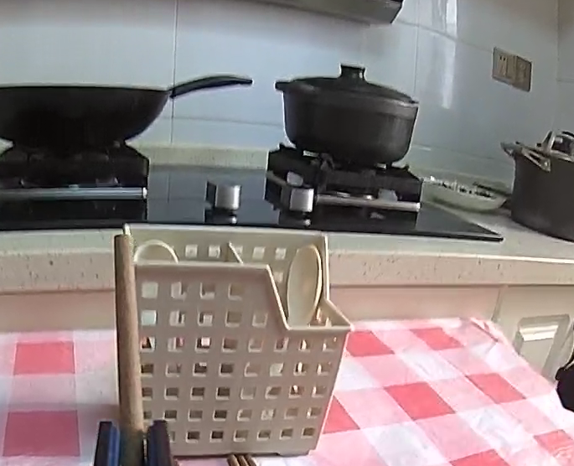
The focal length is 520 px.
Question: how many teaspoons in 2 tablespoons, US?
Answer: 6 teaspoons

Question: Is the surface at <509, 17> nearer to the camera than the brown chopstick at <128, 339>, or the other way round?
Answer: brown chopstick at <128, 339>

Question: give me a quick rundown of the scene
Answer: It's a kitchen with a black glass gas cooktop on a light counter and dark cookware on and beside it. In front, a beige utensil holder stands on a covered table, with a wooden stick upright at its left side. The wall behind is pale tile with an outlet panel at the upper right.

Question: What distance separates the wok at <69, 108> from the camera, in mm? Digits only.
Answer: 609

Question: Estimate depth: the black pot at <346, 112>. (Unit: mm) Digits only.
Answer: 797

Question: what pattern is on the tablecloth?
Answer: It has a red, pink and white checked pattern.

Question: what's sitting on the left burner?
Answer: a dark long-handled pan

Question: What is the depth value of the white perforated basket at <237, 381>, in mm? Digits only.
Answer: 327

